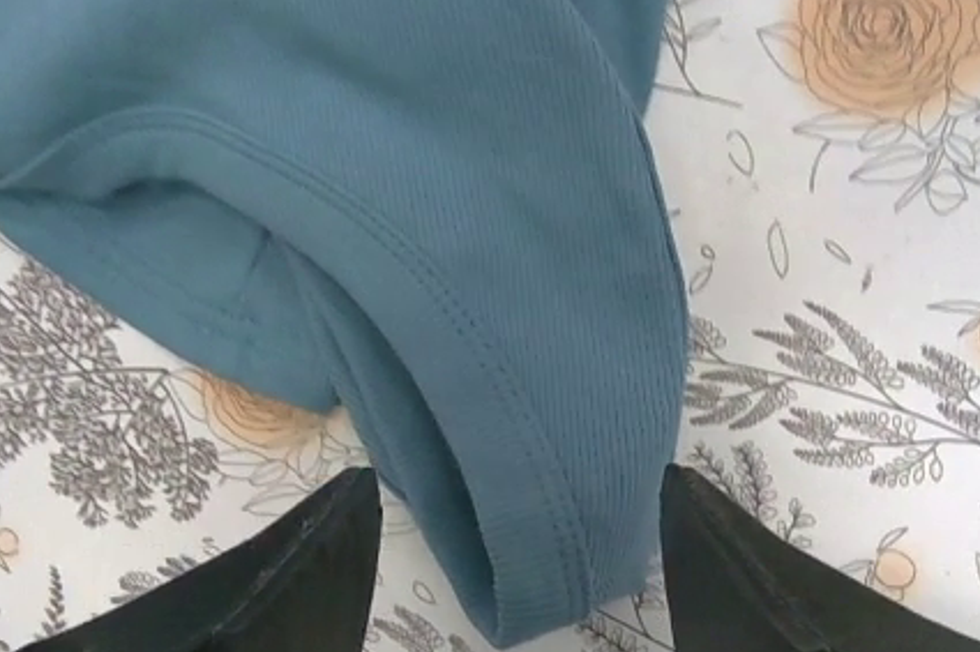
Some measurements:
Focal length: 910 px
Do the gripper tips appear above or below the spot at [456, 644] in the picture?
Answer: above
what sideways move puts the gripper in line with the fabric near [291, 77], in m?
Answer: left: 0.048
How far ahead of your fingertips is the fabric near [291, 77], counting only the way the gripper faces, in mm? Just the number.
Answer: 86
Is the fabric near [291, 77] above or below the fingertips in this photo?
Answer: above
